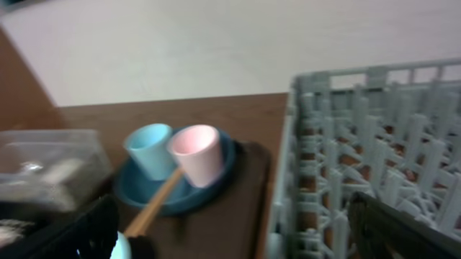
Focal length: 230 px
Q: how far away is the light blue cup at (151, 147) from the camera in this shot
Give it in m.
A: 0.371 metres or so.
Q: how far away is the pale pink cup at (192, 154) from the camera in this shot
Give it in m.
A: 0.330 metres or so.
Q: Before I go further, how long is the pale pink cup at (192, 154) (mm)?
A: I make the pale pink cup at (192, 154) about 97 millimetres.
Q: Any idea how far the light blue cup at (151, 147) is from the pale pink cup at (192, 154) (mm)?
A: Around 83 millimetres, point to point.
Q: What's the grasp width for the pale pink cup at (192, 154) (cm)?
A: About 6.9 centimetres.
